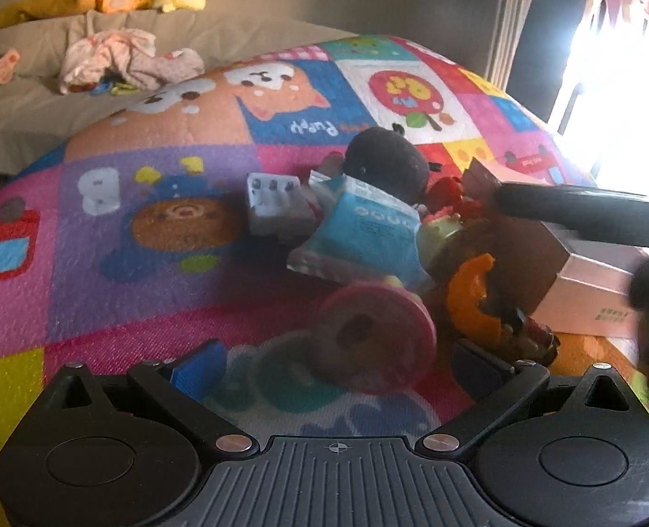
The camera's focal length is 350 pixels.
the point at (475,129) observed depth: 520 mm
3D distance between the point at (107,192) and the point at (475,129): 537 mm
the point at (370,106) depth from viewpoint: 474 mm
